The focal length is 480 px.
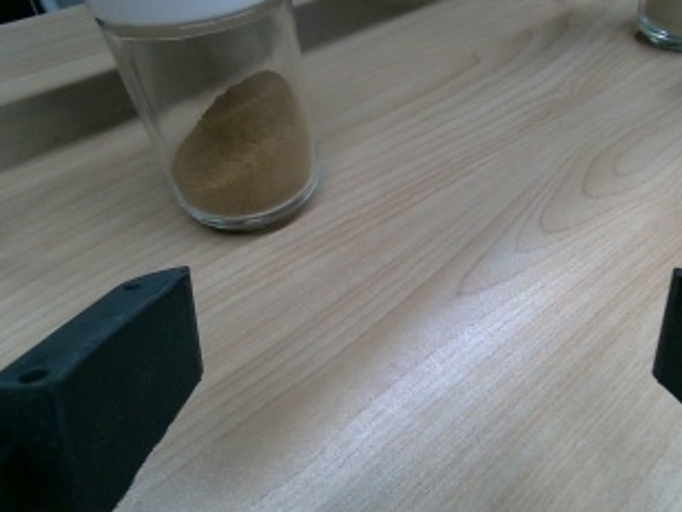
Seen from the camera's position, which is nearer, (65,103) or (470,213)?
(470,213)

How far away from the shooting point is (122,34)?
13.1cm

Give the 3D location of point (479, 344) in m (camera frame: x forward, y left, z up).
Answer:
(0.136, -0.040, -0.026)

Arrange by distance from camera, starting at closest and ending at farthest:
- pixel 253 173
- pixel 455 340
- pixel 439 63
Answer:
pixel 455 340 → pixel 253 173 → pixel 439 63

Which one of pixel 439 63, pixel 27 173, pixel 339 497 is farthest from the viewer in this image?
pixel 439 63

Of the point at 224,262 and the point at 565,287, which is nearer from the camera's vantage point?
the point at 565,287

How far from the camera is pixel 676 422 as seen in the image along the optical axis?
0.371ft

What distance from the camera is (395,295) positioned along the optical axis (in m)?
0.152

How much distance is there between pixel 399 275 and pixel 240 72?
7.9 cm

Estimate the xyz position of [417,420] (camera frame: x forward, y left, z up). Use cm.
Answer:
(12.2, -2.0, -4.2)

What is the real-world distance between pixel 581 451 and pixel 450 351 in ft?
0.134

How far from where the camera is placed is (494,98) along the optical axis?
0.769ft

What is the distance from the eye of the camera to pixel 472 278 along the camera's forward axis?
0.504 feet

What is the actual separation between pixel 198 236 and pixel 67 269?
0.046 meters

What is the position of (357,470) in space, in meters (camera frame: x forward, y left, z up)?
(0.115, -0.004, -0.052)

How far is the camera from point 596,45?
268 mm

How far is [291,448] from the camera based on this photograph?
0.395 feet

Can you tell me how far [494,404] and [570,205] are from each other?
90mm

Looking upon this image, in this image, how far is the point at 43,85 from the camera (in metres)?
0.292

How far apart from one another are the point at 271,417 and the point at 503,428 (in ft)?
0.196

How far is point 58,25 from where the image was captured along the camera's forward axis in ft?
1.199

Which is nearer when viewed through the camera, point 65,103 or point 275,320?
point 275,320

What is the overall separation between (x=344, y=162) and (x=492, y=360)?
0.361ft
